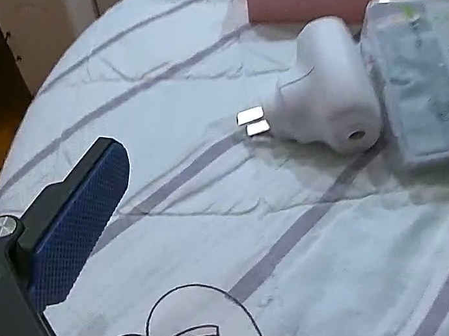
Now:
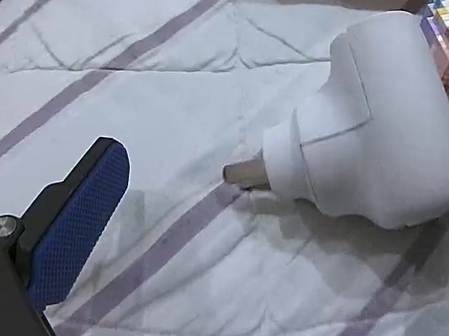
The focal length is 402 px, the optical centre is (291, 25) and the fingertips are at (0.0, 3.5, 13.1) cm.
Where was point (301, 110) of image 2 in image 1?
[281, 77]
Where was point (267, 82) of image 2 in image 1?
[262, 82]
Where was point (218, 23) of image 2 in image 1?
[229, 53]
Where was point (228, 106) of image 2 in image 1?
[237, 94]
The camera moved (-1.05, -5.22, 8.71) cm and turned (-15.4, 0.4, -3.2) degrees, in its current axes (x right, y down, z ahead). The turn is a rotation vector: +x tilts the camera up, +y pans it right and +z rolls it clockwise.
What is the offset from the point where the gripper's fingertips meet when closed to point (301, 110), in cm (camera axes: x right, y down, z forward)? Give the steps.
In image 1: (281, 77)
Lens distortion: small
Corrected for the turn = (281, 77) rotated by (15.4, -0.4, 3.2) degrees = (278, -32)
Parallax in y = -32 − 110 = -142 px
Pixels from centre = -32 − 25 = -57 px
Depth = (focal length × move down − pixels from centre × move ahead) ÷ parallax = (402 × (-5.22) − (-57) × 8.71) ÷ (-142) = (-2098.44 − (-496.47)) ÷ (-142) = -1601.97 ÷ (-142) = 11.3 cm
Right of the camera = (x − centre x) × depth ÷ focal length = (301 − 291) × 11.3 ÷ 402 = 0.3 cm
Down from the camera = (y − centre y) × depth ÷ focal length = (110 − 25) × 11.3 ÷ 402 = 2.4 cm
Offset = (right, down, depth) − fingertips = (0.3, 2.4, 11.3) − (0.0, 3.5, 13.1) = (0.3, -1.1, -1.8) cm
Would the fingertips close on that exact spot? maybe
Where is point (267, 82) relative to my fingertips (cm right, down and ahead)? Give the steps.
In image 1: (262, 82)
Lens distortion: small
Corrected for the turn = (262, 82) rotated by (15.4, -0.4, 3.2) degrees = (259, -28)
Parallax in y = -28 − 82 = -110 px
Pixels from centre = -28 − 25 = -53 px
Depth = (focal length × move down − pixels from centre × move ahead) ÷ parallax = (402 × (-5.22) − (-53) × 8.71) ÷ (-110) = (-2098.44 − (-461.63)) ÷ (-110) = -1636.81 ÷ (-110) = 14.9 cm
Right of the camera = (x − centre x) × depth ÷ focal length = (267 − 291) × 14.9 ÷ 402 = -0.9 cm
Down from the camera = (y − centre y) × depth ÷ focal length = (82 − 25) × 14.9 ÷ 402 = 2.1 cm
Offset = (right, down, depth) − fingertips = (-0.9, 2.1, 14.9) − (0.0, 3.5, 13.1) = (-0.9, -1.4, 1.8) cm
Would the fingertips close on that exact spot? no
